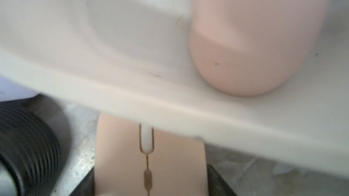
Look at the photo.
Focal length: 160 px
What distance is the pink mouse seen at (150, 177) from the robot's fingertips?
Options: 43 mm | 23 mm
23 mm
